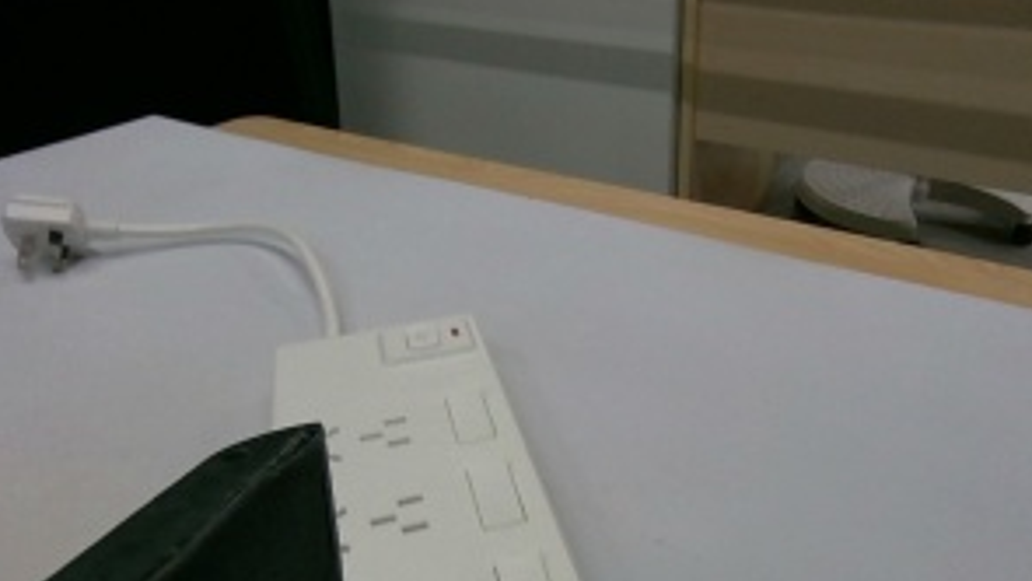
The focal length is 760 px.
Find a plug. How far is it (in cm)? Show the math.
Location: (47, 232)
Edges: (47, 197), (47, 260)
Size in the image = 260 - 197 = 63 px
Physical size ≈ 3.5 cm
Depth = focal length × physical size / size in the image = 760 × 3.5 / 63 = 42.2 cm
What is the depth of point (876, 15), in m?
1.308
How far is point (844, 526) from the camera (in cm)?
26.8
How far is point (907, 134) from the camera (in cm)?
139.3
